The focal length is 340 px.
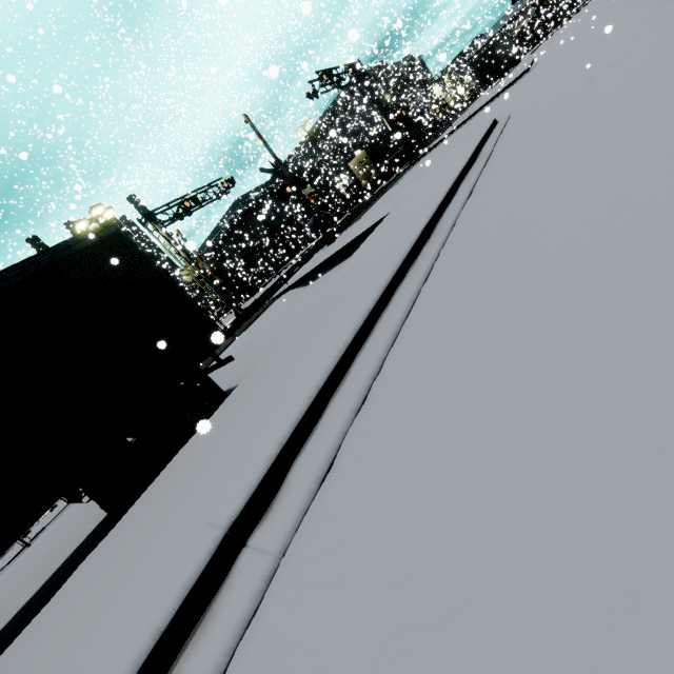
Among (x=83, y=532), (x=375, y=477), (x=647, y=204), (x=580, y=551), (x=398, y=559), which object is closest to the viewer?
(x=580, y=551)

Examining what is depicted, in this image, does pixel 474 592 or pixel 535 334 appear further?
pixel 535 334

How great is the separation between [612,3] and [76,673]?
110ft

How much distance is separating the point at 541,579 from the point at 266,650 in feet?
4.51

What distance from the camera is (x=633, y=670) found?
0.88 meters

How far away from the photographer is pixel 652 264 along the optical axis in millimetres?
1928

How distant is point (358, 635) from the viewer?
1424 mm

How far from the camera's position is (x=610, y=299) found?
1943 millimetres

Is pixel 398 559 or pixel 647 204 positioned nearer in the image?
pixel 398 559

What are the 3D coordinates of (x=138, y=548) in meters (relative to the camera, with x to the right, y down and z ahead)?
(-1.80, 1.92, 3.06)

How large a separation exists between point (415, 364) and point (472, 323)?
57cm

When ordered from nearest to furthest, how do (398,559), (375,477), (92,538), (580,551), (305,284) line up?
(580,551)
(398,559)
(375,477)
(92,538)
(305,284)

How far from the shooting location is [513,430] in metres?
1.71

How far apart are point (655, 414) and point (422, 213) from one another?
5.80 meters

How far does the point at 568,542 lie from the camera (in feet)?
3.90

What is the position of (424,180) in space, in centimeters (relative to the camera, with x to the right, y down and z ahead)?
(289, -514, 1109)

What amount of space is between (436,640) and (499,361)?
4.92 ft

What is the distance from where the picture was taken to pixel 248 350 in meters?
11.6

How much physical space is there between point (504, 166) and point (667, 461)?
647 cm

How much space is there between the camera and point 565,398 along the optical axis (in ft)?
5.40

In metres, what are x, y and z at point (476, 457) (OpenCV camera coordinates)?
(0.71, 0.62, 1.72)

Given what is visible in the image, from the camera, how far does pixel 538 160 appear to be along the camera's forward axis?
16.6 feet

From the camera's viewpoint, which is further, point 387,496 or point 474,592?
point 387,496
